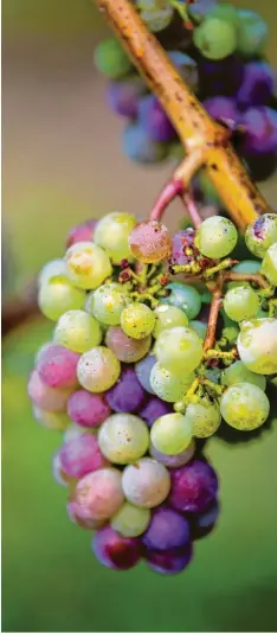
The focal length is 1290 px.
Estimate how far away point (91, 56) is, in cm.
36.9
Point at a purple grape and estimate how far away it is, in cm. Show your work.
Pixel: (193, 487)
Edges: (180, 509), (207, 464)
Apparent size = √((207 - 180)² + (509 - 464)²) = 52 px
Real size ≈ 1.4 cm
Distance from the camera = focal length × real size / apparent size = 1290 × 1.4 / 52 = 34.7 cm
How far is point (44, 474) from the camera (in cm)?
37.2
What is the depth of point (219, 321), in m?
0.34
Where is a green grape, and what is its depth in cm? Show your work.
Pixel: (115, 235)
Edges: (115, 212), (115, 263)
Apparent size = 263 - 212 = 51 px
Real size ≈ 1.4 cm
Distance from the camera = focal length × real size / apparent size = 1290 × 1.4 / 51 = 35.4 cm
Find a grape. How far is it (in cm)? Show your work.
Pixel: (123, 438)
Edges: (100, 446), (147, 429)
Apparent size = √((147 - 100)² + (446 - 429)²) = 50 px
Real size ≈ 1.3 cm
Distance from the camera = focal length × real size / apparent size = 1290 × 1.3 / 50 = 33.5 cm
